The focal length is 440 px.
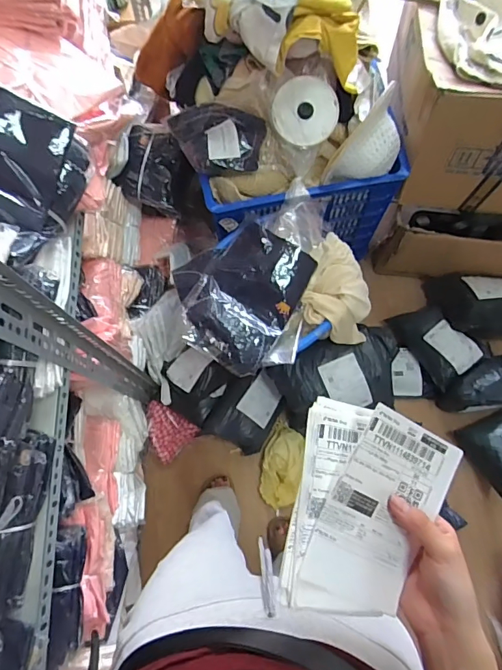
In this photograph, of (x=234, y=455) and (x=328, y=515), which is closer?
(x=328, y=515)

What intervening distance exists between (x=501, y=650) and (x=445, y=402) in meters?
0.626

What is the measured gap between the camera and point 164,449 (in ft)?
4.092

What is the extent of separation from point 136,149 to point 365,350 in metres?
0.882

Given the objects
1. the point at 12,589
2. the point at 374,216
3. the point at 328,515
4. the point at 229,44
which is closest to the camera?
the point at 328,515

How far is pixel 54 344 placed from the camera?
2.027 feet

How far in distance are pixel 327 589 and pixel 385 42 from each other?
1485 mm

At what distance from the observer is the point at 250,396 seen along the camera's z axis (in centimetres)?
122.1

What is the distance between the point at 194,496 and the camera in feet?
4.007

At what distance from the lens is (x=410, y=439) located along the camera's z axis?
0.377 metres

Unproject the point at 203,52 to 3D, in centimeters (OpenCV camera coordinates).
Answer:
(-11.7, -70.1, 108.2)

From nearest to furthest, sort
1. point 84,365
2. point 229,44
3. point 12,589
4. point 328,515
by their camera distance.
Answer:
point 328,515
point 12,589
point 84,365
point 229,44

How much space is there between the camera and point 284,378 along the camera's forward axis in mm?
1132

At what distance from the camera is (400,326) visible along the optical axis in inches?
52.56

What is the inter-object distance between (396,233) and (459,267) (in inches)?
7.93

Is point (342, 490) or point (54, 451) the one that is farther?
point (54, 451)

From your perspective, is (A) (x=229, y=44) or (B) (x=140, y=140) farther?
(B) (x=140, y=140)

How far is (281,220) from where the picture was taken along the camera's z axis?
1038 mm

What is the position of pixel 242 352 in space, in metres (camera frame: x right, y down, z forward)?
(-0.019, 0.038, 0.962)

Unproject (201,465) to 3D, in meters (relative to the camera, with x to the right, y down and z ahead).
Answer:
(-0.140, 0.371, 1.240)

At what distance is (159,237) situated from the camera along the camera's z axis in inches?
54.88

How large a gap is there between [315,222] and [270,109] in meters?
0.274

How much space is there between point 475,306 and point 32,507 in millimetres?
1139
